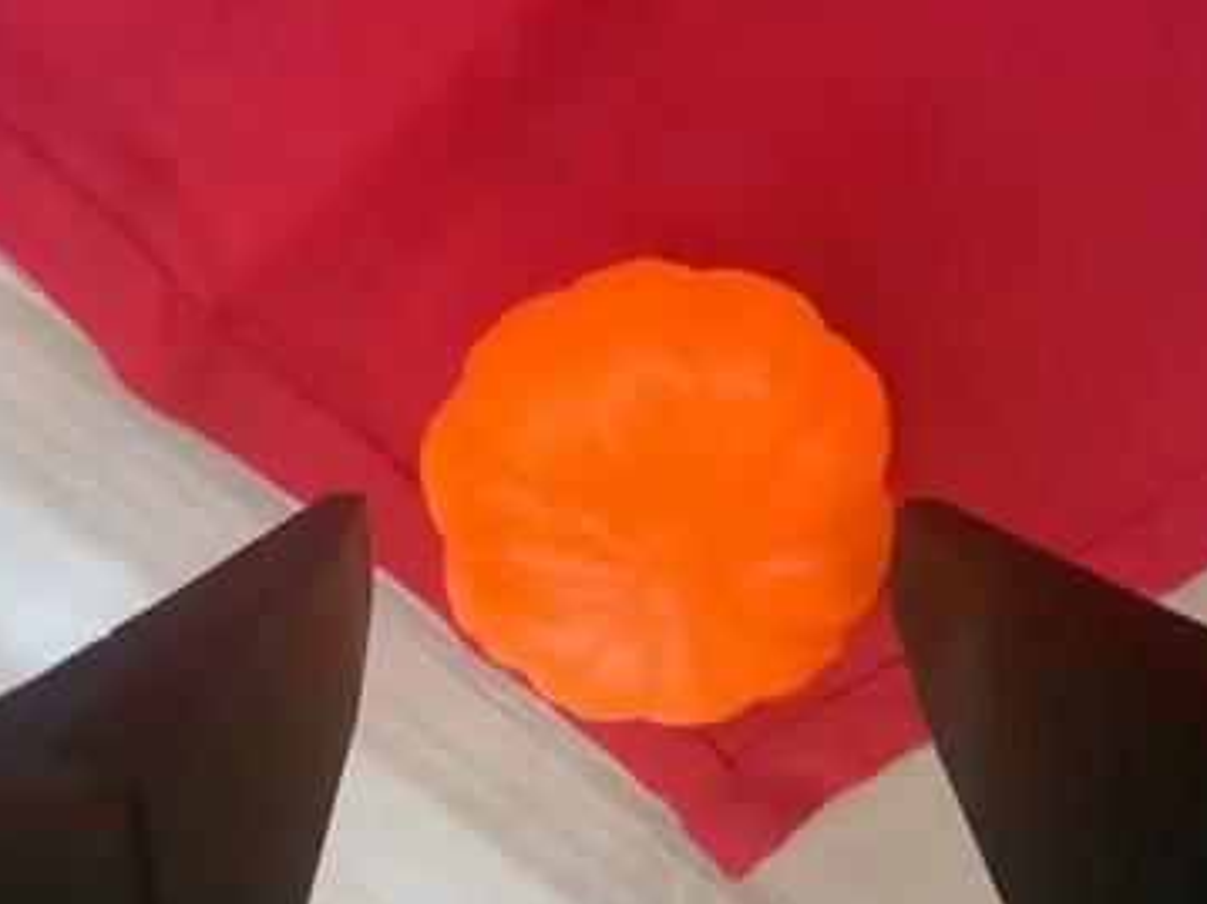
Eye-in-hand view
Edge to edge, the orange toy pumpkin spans 48mm.
